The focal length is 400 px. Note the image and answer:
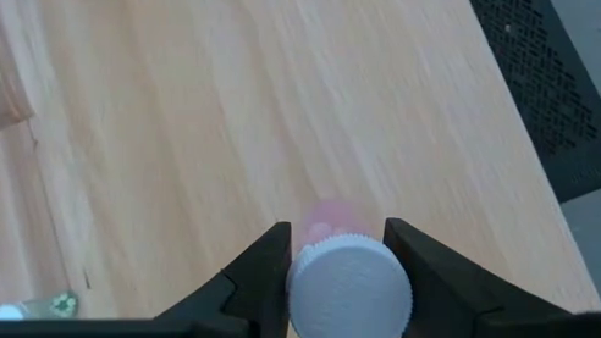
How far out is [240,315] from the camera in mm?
60

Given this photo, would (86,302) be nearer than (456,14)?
No

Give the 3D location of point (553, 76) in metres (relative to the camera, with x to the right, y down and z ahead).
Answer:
(0.366, -0.134, 0.572)

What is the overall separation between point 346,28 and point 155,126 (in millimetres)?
97

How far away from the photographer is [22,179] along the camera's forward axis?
1.126 feet

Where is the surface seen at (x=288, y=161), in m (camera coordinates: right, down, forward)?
(-0.005, -0.003, 0.172)

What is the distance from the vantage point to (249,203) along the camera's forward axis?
172 millimetres

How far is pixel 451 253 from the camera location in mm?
83

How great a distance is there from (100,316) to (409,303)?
317 millimetres

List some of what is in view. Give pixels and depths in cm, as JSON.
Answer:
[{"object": "pink medicine bottle", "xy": [348, 297], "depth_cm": 8.2}]

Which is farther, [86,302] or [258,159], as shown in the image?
[86,302]

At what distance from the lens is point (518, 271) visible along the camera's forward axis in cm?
15.7

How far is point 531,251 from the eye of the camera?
0.516 feet

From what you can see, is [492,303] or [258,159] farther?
[258,159]

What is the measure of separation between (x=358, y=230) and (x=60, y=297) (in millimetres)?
284

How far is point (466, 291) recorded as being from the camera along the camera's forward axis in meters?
0.066

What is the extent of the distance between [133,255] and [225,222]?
44 millimetres

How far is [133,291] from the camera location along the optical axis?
0.172 meters
